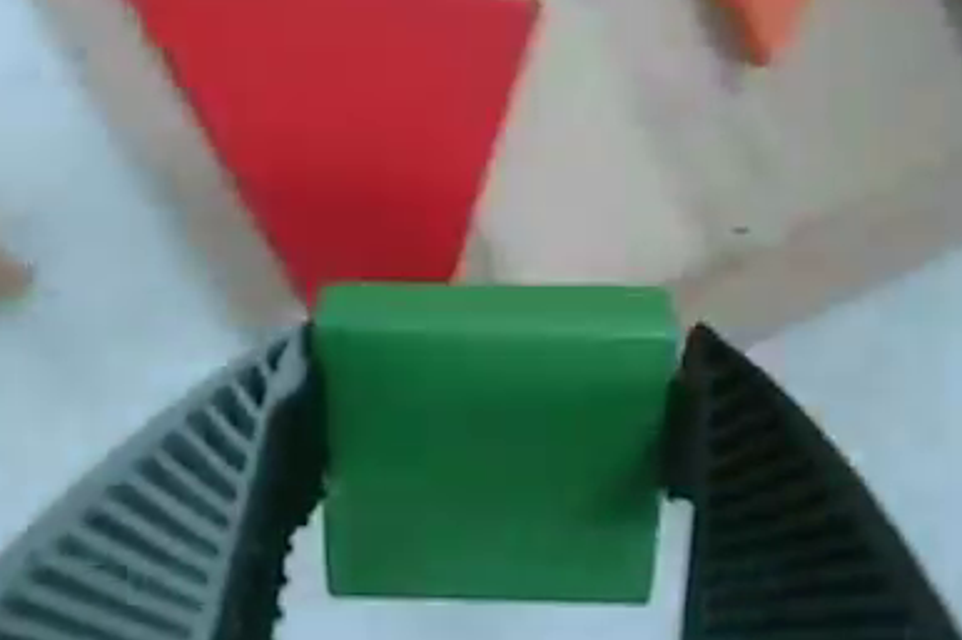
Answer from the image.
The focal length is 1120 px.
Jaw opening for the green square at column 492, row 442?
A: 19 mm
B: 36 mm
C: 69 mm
B
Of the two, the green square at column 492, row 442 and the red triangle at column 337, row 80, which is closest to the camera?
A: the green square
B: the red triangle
A
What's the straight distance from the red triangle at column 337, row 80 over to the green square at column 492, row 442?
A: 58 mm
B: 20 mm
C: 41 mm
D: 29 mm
A
